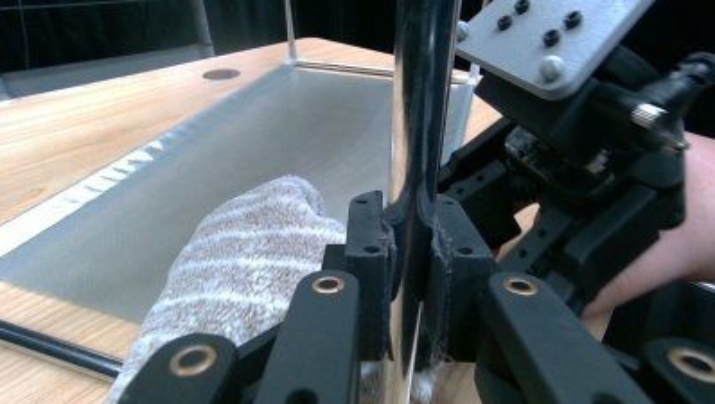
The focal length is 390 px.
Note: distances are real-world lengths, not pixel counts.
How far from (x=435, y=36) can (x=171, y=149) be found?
337 millimetres

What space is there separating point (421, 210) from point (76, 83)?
1793 mm

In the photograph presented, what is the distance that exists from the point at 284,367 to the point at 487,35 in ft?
0.392

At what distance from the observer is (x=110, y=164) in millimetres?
329

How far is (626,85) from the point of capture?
0.354ft

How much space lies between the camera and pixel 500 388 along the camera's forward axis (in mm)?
68

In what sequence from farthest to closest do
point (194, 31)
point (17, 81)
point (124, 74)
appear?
point (194, 31), point (124, 74), point (17, 81)

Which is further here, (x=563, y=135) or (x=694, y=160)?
(x=694, y=160)

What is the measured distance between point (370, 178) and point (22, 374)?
0.776 feet

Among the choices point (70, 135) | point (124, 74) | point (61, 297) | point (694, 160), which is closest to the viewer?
point (694, 160)

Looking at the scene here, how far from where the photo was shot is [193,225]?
264mm

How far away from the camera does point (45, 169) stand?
0.322m

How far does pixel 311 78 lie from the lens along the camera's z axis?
1.749 feet

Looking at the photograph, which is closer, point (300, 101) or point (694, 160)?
point (694, 160)

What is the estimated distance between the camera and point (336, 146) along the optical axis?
0.365 metres

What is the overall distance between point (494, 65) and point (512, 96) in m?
0.016

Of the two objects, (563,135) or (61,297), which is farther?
(61,297)

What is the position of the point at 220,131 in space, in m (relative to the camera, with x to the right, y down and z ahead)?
(-0.136, -0.069, 0.387)

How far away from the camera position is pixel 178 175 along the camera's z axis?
1.041 feet

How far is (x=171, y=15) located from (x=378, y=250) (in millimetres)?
1966

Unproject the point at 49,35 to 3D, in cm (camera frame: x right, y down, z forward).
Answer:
(-116.3, -63.1, 148.3)

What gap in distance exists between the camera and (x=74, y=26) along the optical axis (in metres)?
1.543

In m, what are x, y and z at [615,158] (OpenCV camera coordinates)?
(0.087, -0.015, 0.129)
